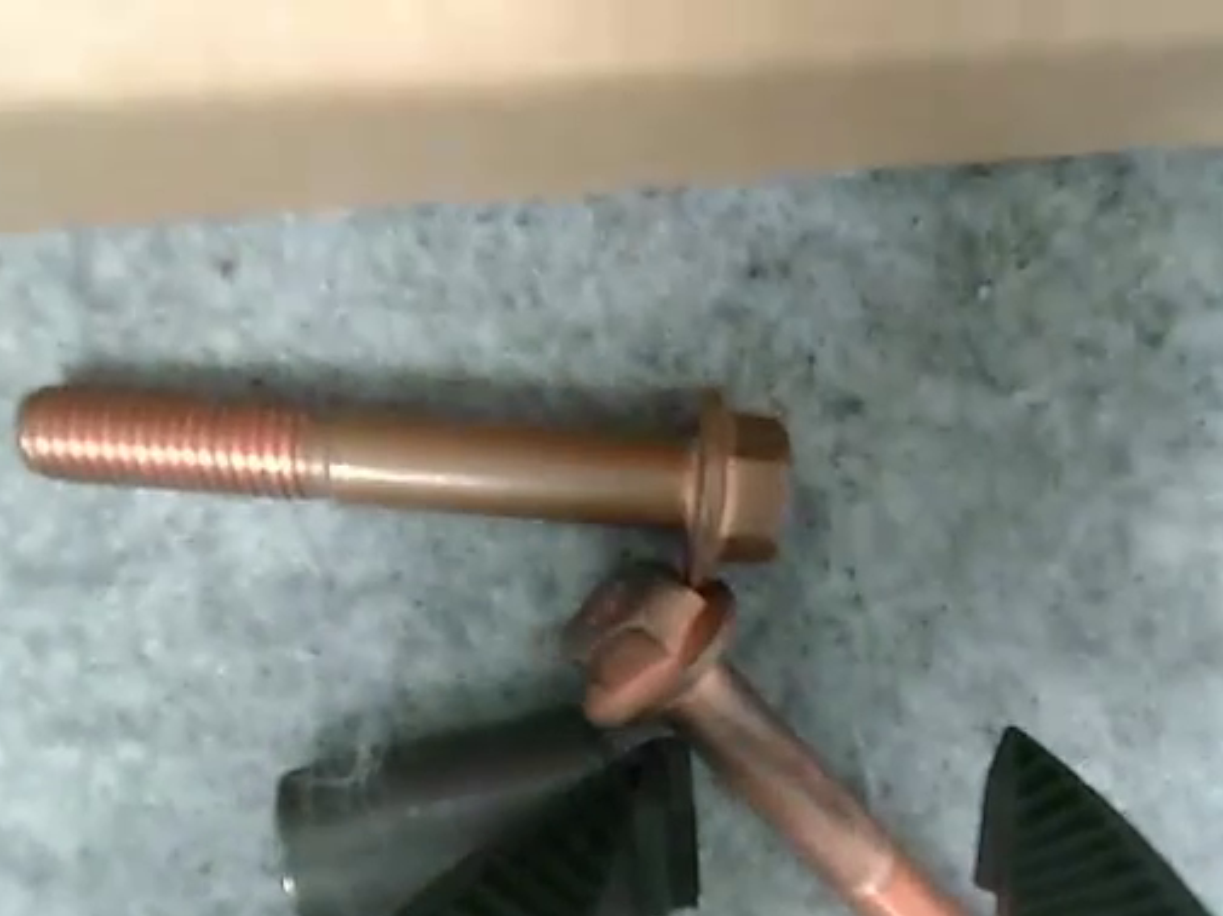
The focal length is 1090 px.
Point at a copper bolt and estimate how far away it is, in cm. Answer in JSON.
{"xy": [718, 485], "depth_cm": 10.9}
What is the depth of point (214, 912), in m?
0.13
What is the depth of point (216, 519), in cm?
11.7
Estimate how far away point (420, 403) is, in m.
0.12
